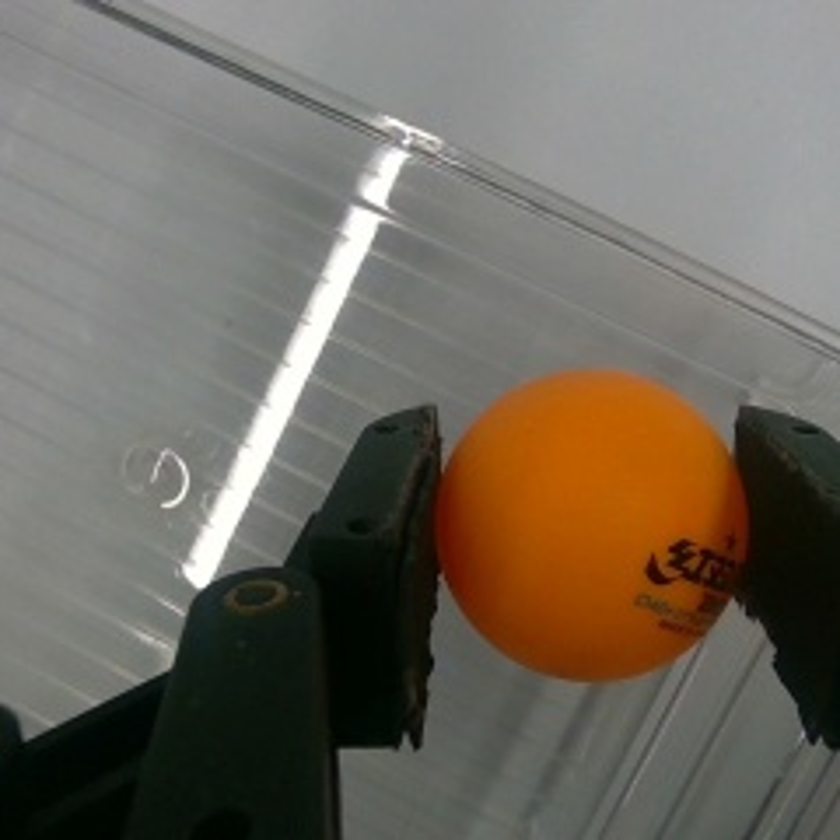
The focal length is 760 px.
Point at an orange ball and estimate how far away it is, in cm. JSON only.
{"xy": [589, 523], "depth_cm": 7.8}
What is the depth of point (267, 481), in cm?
17.6
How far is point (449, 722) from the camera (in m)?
0.176
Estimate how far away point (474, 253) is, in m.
0.169
